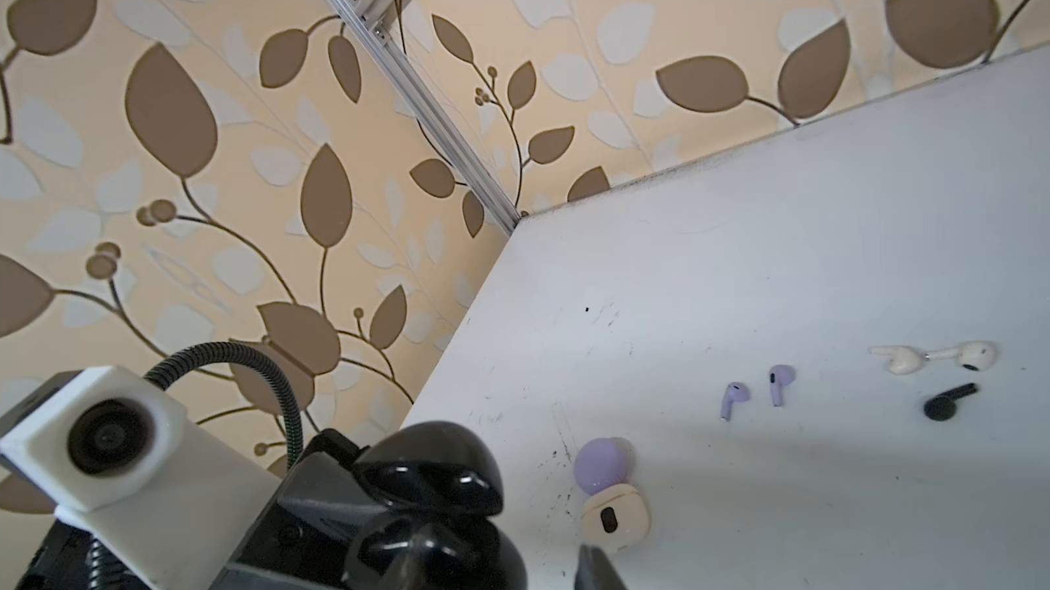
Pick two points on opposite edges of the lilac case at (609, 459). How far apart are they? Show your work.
Actual span: about 5.2 cm
Opposite edges: (574, 474), (629, 452)
Span in pixels = sqrt((629 - 574)^2 + (474 - 452)^2) = 59 px
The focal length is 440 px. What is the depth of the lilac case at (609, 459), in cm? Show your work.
Depth = focal length * actual span / span in pixels = 440 * 5.2 / 59 = 38.8 cm
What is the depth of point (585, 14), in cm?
58.0
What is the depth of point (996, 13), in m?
0.414
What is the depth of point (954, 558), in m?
0.237
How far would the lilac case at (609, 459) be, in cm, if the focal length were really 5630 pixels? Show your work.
Depth = focal length * actual span / span in pixels = 5630 * 5.2 / 59 = 496.2 cm
